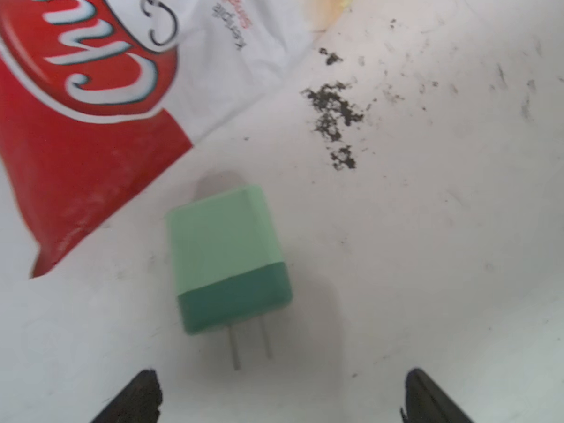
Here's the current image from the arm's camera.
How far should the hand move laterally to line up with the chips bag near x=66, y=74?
left: 0.090 metres
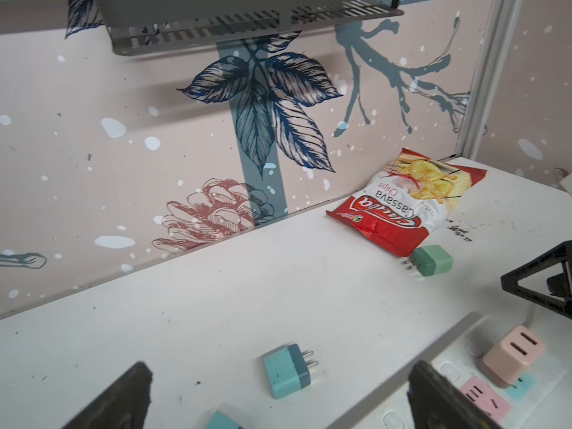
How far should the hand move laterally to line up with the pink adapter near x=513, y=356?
right: 0.217 metres
